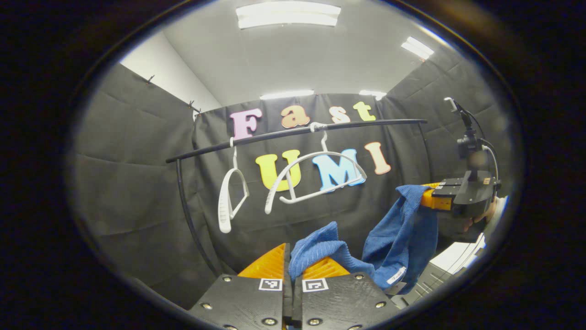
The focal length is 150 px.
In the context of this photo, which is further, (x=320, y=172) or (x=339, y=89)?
(x=339, y=89)

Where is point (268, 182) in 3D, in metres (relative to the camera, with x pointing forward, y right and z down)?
(1.133, -0.192, 0.148)

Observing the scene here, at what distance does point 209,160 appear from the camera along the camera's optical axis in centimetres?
113.4

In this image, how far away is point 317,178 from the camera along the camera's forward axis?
1.157m

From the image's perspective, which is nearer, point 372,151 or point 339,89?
point 372,151

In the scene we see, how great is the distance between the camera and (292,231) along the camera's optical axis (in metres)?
1.007

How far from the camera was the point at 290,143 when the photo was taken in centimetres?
120.7

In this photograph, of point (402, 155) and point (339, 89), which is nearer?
point (402, 155)

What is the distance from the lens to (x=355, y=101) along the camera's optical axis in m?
1.317

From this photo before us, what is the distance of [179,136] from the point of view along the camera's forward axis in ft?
3.318

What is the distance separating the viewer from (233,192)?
1.082 m

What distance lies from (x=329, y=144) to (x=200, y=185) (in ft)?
3.908

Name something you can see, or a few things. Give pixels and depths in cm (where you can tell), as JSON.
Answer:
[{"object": "blue ribbed garment", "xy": [398, 242]}, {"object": "black rail", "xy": [280, 134], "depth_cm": 43.4}]

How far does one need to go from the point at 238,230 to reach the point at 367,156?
4.267 feet

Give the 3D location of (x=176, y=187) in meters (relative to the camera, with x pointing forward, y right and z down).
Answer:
(0.851, -0.888, 0.187)

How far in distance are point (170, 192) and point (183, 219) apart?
0.248 meters

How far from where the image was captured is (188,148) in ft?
3.674

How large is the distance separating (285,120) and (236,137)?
1.613 feet
